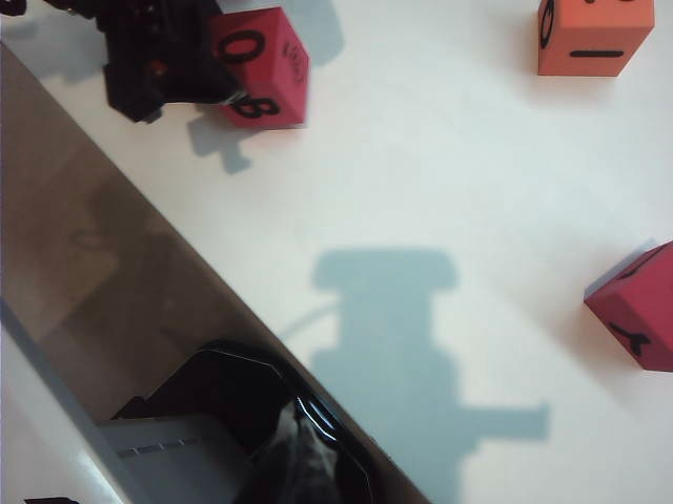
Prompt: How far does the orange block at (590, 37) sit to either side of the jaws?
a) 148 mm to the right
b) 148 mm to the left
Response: a

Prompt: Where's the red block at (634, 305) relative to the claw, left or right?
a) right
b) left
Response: a

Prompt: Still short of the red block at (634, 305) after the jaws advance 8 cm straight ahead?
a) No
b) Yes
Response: b

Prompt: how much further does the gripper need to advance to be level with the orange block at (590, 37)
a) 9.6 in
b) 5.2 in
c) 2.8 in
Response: a

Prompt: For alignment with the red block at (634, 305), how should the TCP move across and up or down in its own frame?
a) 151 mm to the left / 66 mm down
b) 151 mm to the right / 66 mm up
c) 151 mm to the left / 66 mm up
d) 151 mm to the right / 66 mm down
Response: d

